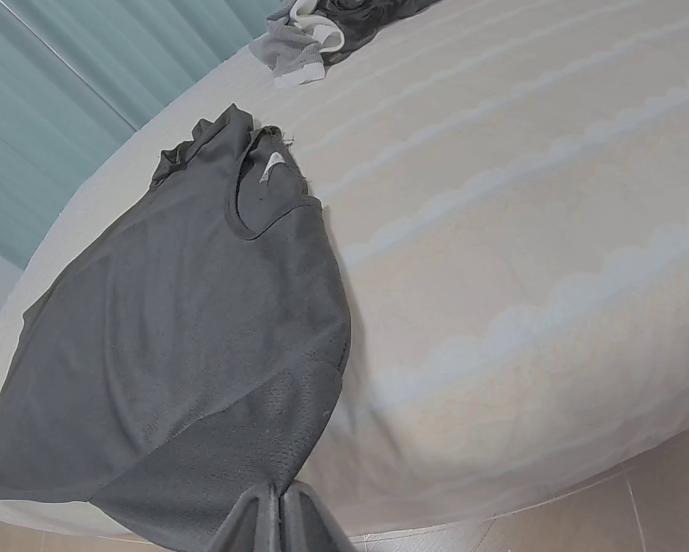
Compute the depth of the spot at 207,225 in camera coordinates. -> Looks like 27.9 centimeters.
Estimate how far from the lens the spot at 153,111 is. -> It's roughly 143.2 centimeters from the lens.
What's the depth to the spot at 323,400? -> Approximately 11.6 centimeters.
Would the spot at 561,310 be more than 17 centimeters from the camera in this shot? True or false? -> False
